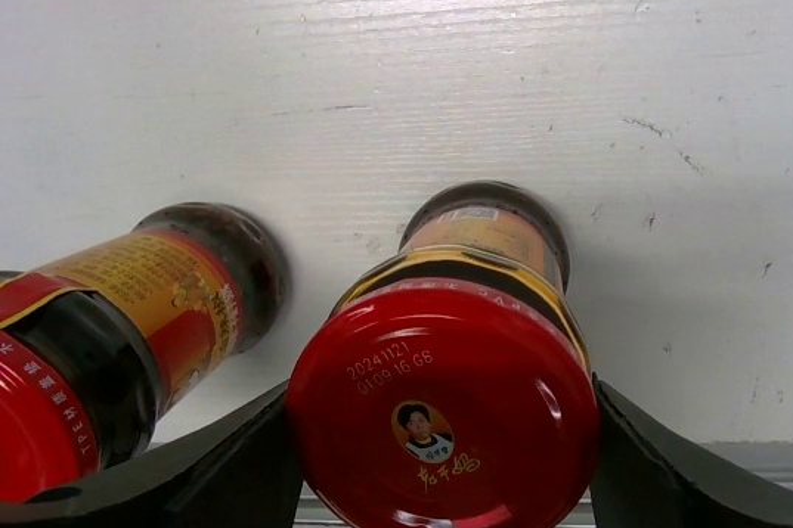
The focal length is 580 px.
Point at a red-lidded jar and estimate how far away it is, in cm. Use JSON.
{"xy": [115, 326], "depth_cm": 15.6}
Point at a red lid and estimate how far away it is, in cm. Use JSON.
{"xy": [445, 407], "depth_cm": 11.1}
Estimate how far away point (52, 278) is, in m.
0.153
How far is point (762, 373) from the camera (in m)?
0.249
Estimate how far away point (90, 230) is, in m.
0.254
